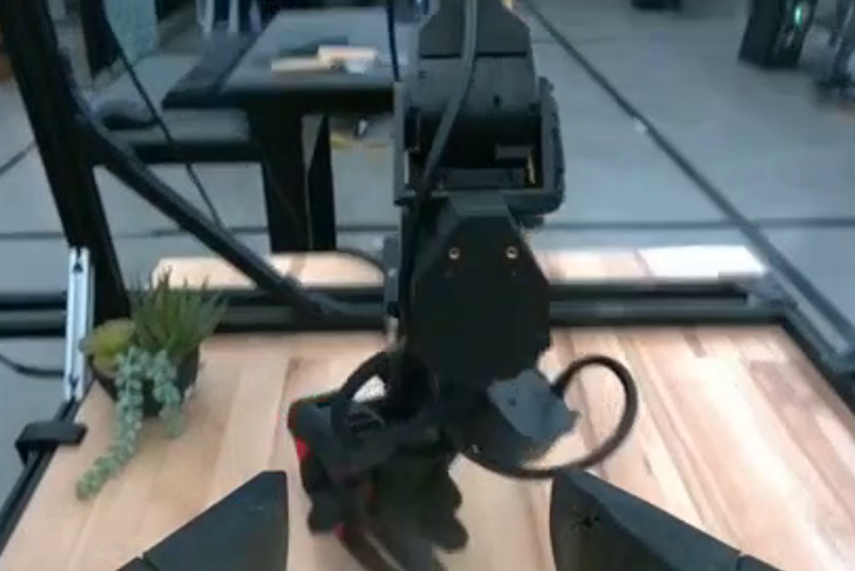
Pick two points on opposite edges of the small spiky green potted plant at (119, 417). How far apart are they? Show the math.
True span ≈ 20.0 cm
Edge pixels: (89, 499), (170, 279)
Apparent span = √((170 - 89)² + (499 - 279)²) = 234 px
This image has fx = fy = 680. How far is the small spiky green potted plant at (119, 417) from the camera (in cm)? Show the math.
Distance = focal length × true span / apparent span = 680 × 20.0 / 234 = 58.1 cm
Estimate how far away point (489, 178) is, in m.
0.336
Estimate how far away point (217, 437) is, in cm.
62.2
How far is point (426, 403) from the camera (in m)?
0.380
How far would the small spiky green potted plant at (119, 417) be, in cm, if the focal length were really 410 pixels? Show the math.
Distance = focal length × true span / apparent span = 410 × 20.0 / 234 = 35.0 cm
